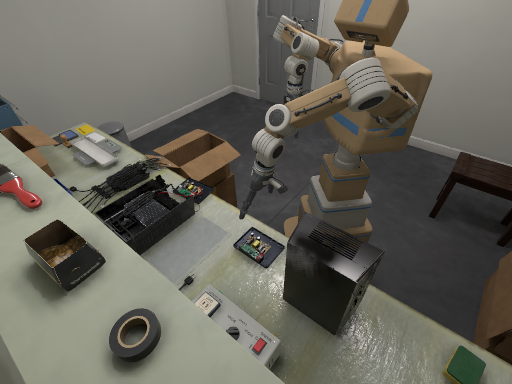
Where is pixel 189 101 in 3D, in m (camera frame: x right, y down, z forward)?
(-0.864, -1.176, 3.565)

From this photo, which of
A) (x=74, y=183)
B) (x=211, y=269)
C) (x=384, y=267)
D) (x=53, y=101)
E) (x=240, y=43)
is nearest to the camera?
(x=211, y=269)

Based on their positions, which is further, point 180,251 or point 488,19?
point 488,19

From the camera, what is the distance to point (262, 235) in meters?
1.095

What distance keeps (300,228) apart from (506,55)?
2538 mm

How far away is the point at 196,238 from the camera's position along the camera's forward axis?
1.096 m

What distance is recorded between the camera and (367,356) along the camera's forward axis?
2.524ft

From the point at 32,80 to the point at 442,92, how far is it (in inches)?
138.51

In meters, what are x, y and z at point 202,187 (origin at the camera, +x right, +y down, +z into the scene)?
(-0.258, -0.022, 1.323)

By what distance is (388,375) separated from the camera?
0.734 metres

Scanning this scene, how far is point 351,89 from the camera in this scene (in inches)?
23.55

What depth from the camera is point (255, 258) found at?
989mm

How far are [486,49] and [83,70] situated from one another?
133.45 inches

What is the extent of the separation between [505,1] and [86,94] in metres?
3.464

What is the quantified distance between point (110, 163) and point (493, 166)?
8.016ft

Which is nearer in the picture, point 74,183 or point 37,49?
point 74,183

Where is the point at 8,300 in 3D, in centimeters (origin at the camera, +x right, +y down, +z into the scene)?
(-38.2, 16.7, 42.3)

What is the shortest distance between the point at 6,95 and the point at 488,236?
3.797m

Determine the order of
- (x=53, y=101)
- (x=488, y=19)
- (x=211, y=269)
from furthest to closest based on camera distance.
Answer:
(x=53, y=101), (x=488, y=19), (x=211, y=269)

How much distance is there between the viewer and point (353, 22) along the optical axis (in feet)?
2.837

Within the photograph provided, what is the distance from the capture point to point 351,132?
103.3cm

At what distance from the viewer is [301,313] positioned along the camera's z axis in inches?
34.00

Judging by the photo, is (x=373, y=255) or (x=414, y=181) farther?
(x=414, y=181)
